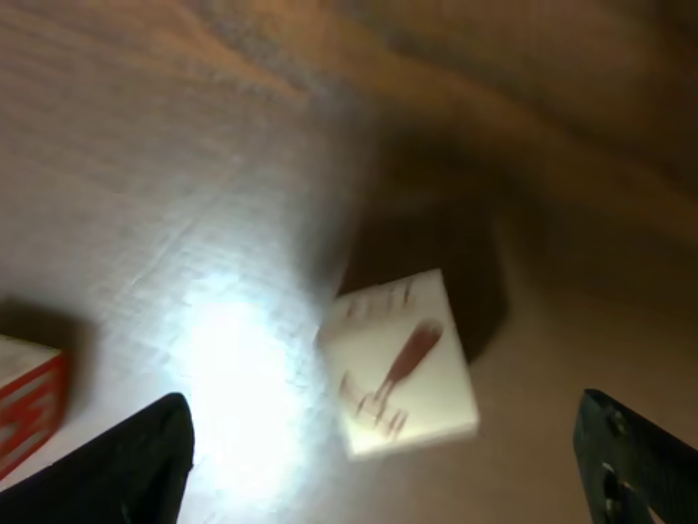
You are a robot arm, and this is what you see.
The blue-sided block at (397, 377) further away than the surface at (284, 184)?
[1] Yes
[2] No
[2]

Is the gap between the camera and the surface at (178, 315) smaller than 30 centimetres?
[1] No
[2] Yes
[2]

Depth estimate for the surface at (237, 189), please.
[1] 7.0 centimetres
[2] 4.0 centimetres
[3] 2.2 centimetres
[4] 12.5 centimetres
[4]

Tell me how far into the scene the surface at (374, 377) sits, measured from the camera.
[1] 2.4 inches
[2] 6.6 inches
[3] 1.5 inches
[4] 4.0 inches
[4]

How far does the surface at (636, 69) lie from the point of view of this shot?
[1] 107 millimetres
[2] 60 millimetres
[1]

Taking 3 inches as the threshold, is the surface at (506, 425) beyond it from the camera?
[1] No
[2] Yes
[2]

